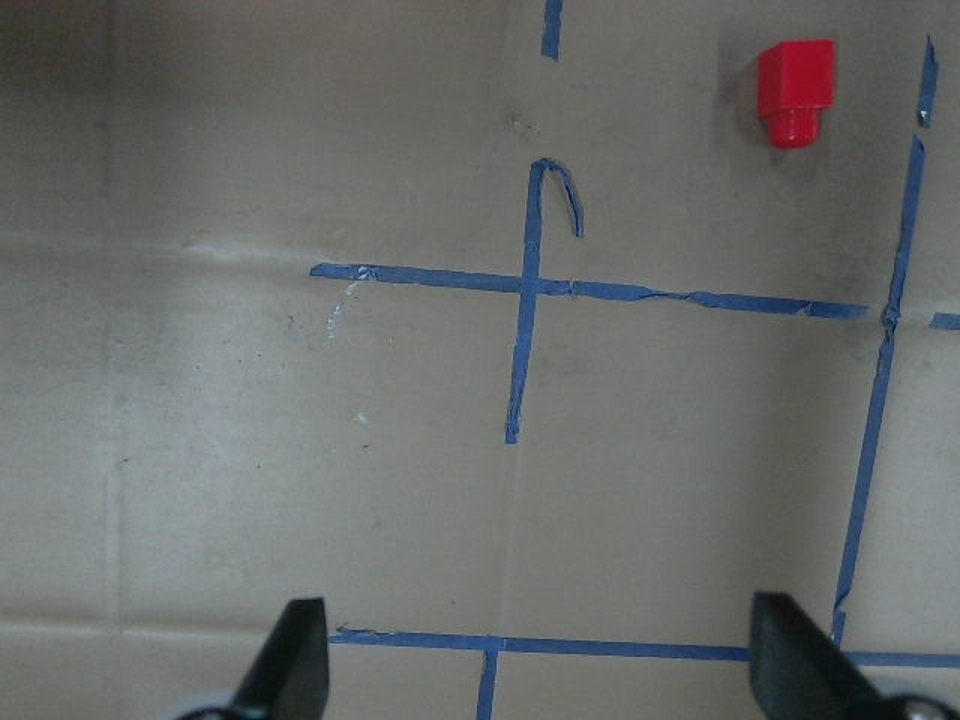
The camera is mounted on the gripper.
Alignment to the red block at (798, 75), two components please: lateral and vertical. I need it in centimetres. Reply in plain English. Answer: Before approaching the red block at (798, 75), the arm must first move 16.6 cm to the right and 19.1 cm up.
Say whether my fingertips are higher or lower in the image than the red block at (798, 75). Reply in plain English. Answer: In the image, the fingertips appear lower than the red block at (798, 75).
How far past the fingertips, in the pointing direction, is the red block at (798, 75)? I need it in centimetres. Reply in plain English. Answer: The fingertips would come level with the red block at (798, 75) after a forward move of 25.7 cm.
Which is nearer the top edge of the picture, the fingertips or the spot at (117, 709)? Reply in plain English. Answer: The fingertips are nearer the top of the picture than the spot at (117, 709).
